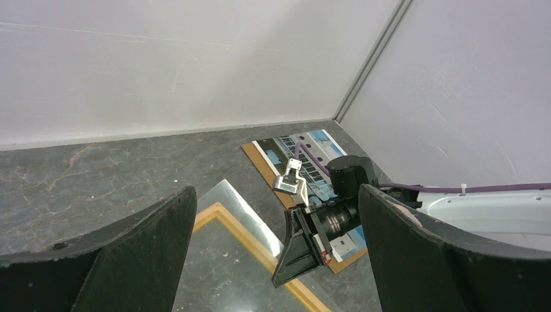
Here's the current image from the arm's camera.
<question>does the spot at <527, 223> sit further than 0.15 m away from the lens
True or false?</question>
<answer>true</answer>
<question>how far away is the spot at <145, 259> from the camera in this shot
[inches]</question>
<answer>Roughly 4 in from the viewpoint.</answer>
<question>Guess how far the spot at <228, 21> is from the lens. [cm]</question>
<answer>It's about 62 cm away.</answer>
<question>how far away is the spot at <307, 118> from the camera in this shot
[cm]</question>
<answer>It's about 101 cm away.</answer>
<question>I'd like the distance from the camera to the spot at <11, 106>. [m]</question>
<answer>It's roughly 0.52 m from the lens.</answer>
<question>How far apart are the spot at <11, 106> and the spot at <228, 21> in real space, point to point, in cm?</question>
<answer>Roughly 45 cm in a straight line.</answer>
